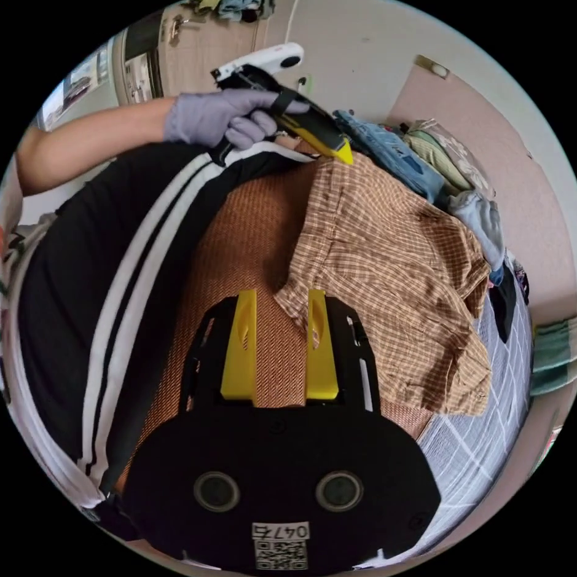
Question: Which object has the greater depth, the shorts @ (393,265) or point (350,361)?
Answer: the shorts @ (393,265)

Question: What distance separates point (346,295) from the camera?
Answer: 24.0 centimetres

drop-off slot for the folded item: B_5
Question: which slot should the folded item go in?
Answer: slot B_5

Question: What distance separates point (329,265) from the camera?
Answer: 24.3 centimetres

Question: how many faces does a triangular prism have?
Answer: five faces

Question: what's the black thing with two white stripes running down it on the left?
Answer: it's a piece of black clothing with white stripes.

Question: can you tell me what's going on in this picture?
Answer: a gripper is held over some clothes laid out on a brown woven-looking surface, with a gloved hand holding another black and yellow gripper nearby and more clothes piled up behind.

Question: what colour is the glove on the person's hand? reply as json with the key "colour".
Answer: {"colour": "grey"}

